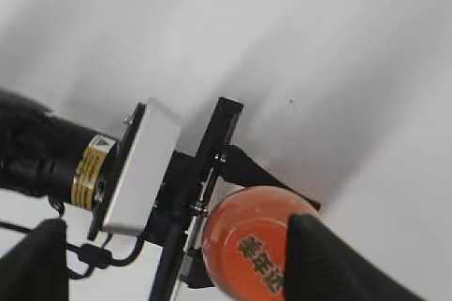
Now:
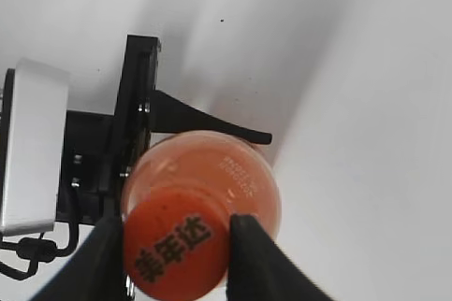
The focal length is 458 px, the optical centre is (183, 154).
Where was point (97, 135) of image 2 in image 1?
[179, 170]
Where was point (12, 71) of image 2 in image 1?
[143, 106]
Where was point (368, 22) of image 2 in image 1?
[417, 131]
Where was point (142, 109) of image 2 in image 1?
[218, 158]
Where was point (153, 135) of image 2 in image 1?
[219, 179]
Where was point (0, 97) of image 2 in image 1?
[128, 123]
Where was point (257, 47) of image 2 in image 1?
[317, 128]
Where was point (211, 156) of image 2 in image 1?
[286, 208]
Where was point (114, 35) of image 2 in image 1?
[198, 90]
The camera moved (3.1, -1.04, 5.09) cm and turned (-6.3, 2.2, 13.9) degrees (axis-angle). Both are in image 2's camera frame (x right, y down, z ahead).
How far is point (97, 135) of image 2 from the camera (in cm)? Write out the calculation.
Match in image 1: (179, 170)
Lens distortion: small
With the camera's turn undone = (179, 170) rotated by (6.3, -2.2, -13.9) degrees = (159, 123)
Parallax in x = 159 - 97 = 62 px
Pixels from centre = 159 - 183 = -24 px
Depth = (focal length * move right - pixels from centre * move ahead) / parallax = (458 * 3.1 - (-24) * 5.09) / 62 = (1419.8 - (-122.16)) / 62 = 1541.96 / 62 = 24.9 cm
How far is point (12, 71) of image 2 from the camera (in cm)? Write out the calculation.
Match in image 1: (143, 106)
Lens distortion: small
With the camera's turn undone = (143, 106) rotated by (6.3, -2.2, -13.9) degrees = (108, 68)
Parallax in x = 108 - 12 = 96 px
Pixels from centre = 108 - 183 = -75 px
Depth = (focal length * move right - pixels from centre * move ahead) / parallax = (458 * 3.1 - (-75) * 5.09) / 96 = (1419.8 - (-381.75)) / 96 = 1801.55 / 96 = 18.8 cm
